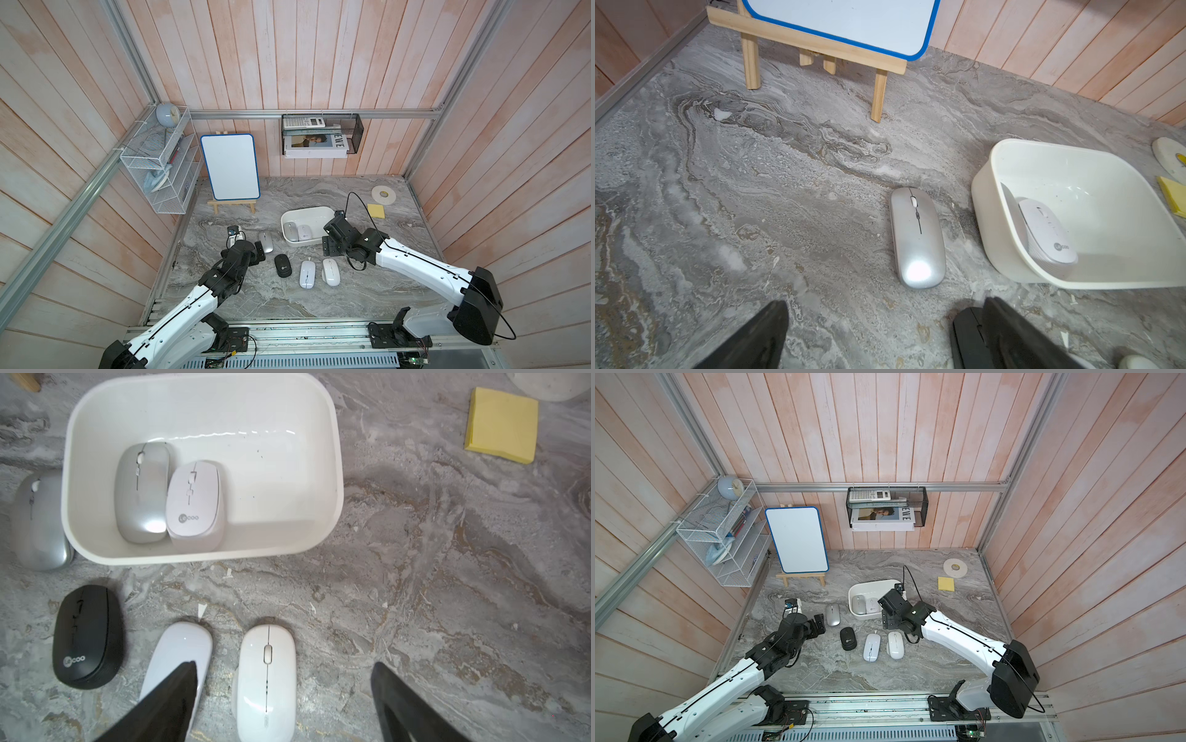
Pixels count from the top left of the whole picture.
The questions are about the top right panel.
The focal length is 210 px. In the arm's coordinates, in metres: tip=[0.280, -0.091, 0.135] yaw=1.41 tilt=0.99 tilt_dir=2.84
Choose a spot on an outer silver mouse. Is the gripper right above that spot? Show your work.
Outer silver mouse: at (917, 237)
Going straight down, the gripper lands at: (859, 309)
Offset right in the image ≈ 0.055 m
Offset up in the image ≈ 0.062 m
Image right, in the arm's axes = (cos(yaw), sin(yaw)) = (cos(1.41), sin(1.41)) = (0.160, 0.987)
Image up, in the arm's axes = (-sin(yaw), cos(yaw)) = (-0.987, 0.160)
Move = offset right × image right + offset up × image up = 0.055 × (0.160, 0.987) + 0.062 × (-0.987, 0.160) = (-0.052, 0.064) m
Target = tip + move = (0.280, -0.091) + (-0.052, 0.064) = (0.228, -0.027) m
Length of the move = √((-0.052)² + 0.064²) = 0.082 m
Lined up (within 0.02 m)? 0.082 ≥ 0.02, so no
